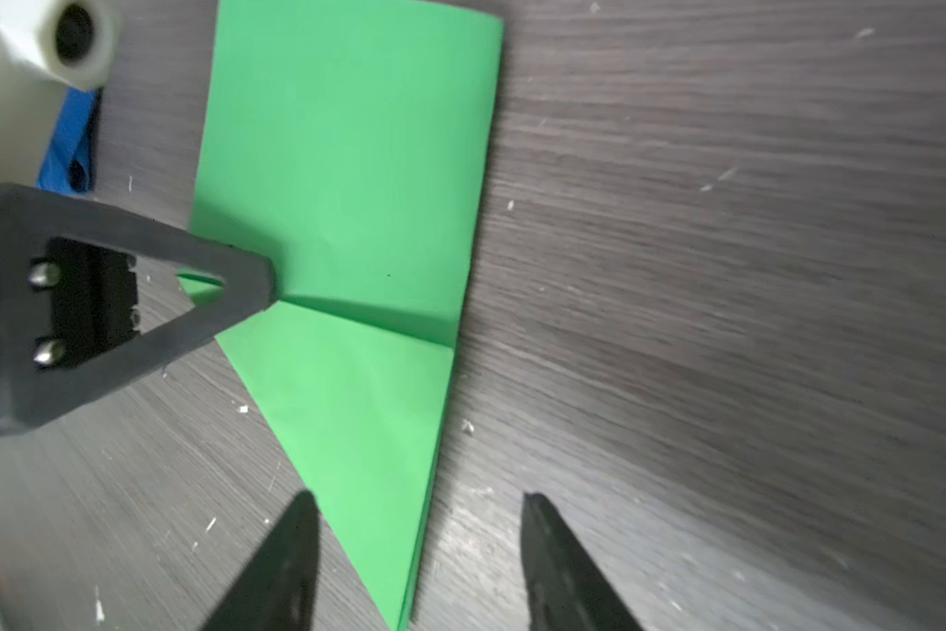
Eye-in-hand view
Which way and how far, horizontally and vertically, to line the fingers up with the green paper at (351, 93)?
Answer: left 2.2 centimetres; up 6.3 centimetres
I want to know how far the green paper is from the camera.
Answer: 15.5 centimetres
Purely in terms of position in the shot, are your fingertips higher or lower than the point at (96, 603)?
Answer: higher
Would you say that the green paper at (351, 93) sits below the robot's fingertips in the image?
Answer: no
